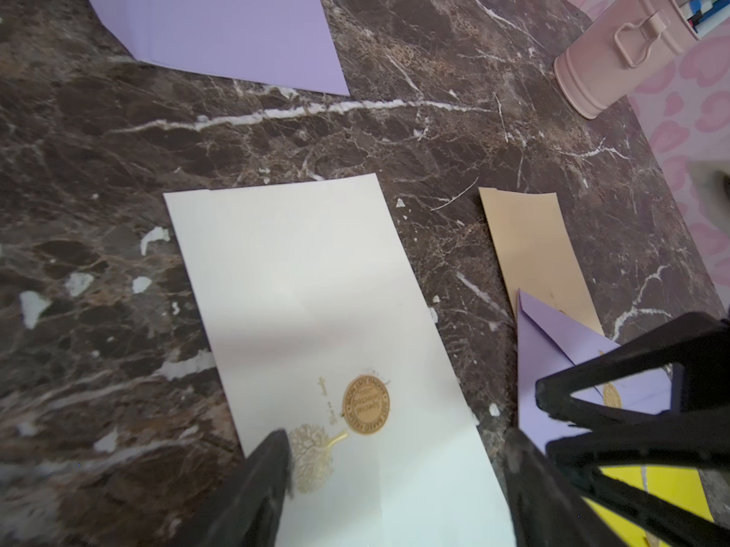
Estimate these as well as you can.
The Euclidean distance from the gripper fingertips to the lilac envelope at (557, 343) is 0.176 meters.
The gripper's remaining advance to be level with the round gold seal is 0.044 meters.
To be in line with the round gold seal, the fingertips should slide 0.015 meters left.
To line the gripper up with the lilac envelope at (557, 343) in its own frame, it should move 0.118 meters right and 0.057 meters down.
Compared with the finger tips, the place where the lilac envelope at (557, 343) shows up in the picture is higher.
